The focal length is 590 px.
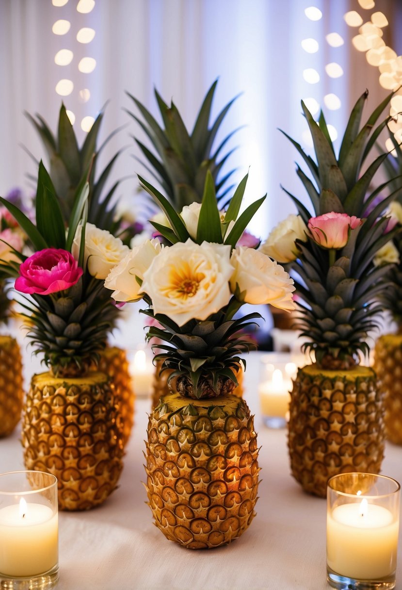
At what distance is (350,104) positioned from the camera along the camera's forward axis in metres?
3.89

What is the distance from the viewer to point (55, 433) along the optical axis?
3.29ft

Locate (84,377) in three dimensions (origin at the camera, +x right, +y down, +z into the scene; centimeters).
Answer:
(-21, 15, 107)

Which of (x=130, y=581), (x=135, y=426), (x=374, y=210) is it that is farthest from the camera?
(x=135, y=426)

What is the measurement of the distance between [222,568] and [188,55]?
11.9ft

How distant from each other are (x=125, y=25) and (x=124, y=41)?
0.34 feet

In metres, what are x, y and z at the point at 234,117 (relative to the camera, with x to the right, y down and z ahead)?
(0.23, -1.18, 3.90)

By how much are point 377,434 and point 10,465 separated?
74cm

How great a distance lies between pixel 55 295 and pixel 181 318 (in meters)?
0.35

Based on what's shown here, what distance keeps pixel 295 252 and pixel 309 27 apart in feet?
10.5

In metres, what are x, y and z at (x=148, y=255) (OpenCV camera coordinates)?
(-0.07, -0.06, 0.83)

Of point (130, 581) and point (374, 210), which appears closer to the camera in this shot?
point (130, 581)

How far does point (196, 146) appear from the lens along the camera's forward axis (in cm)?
125

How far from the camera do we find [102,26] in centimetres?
389

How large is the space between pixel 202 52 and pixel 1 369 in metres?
3.09

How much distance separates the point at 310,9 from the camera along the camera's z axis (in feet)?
12.1

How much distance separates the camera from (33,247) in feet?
3.62

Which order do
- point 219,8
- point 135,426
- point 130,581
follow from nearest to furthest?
point 130,581 → point 135,426 → point 219,8

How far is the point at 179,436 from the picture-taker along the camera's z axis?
0.85 meters

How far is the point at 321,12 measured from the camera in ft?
12.2

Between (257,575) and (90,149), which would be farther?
(90,149)

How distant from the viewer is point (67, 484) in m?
1.00
